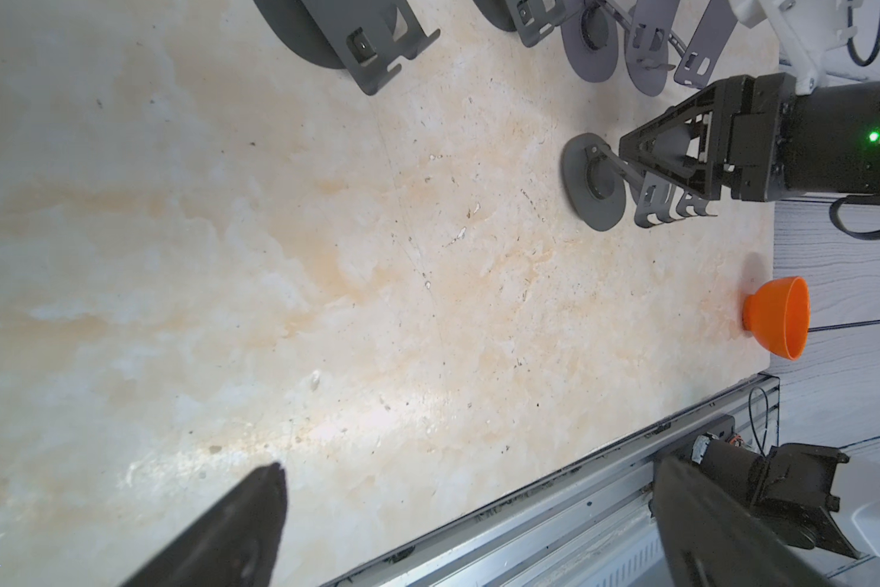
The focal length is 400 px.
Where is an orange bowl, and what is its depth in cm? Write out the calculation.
Position in the image: (776, 309)
Edge pixels: (743, 318), (809, 318)
Size in pixels = 809 - 743 = 66 px
Physical size ~ 9.3 cm
Distance = focal length * physical size / size in pixels = 400 * 9.3 / 66 = 56.4 cm
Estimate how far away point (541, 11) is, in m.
0.291
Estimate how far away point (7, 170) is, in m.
0.150
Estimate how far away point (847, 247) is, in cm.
60.7
